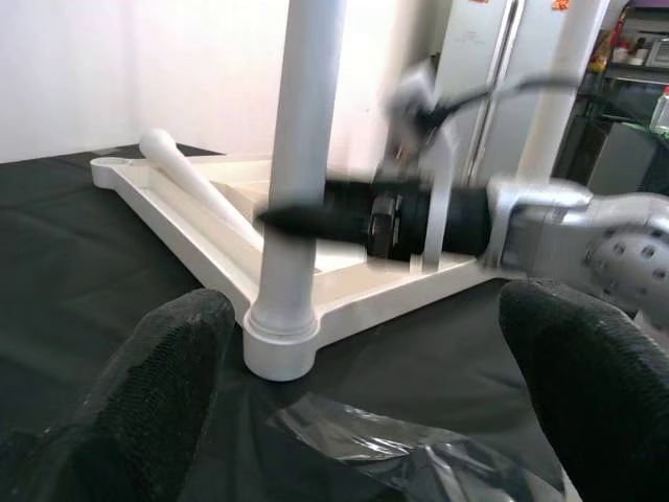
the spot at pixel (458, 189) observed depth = 25 cm
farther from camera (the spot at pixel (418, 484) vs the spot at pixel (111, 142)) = the spot at pixel (111, 142)
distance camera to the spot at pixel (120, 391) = 6 cm
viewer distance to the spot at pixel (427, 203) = 24 cm
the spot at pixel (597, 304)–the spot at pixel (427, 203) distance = 17 cm
